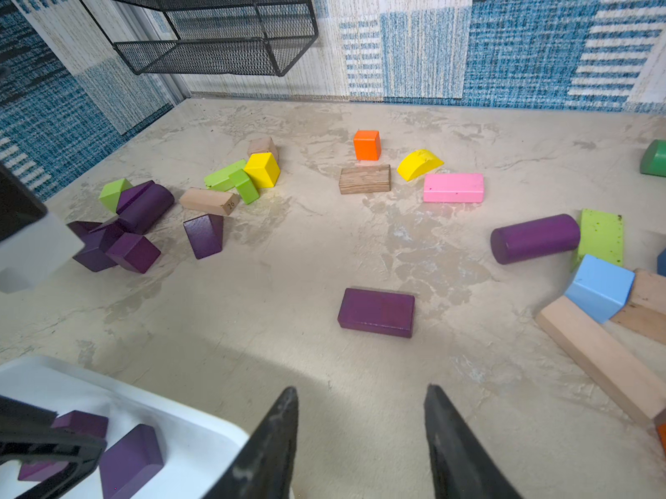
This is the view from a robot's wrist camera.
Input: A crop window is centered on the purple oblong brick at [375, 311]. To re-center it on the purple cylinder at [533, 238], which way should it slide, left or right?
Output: Right
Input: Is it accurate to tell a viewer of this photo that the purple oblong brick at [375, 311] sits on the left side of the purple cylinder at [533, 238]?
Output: Yes
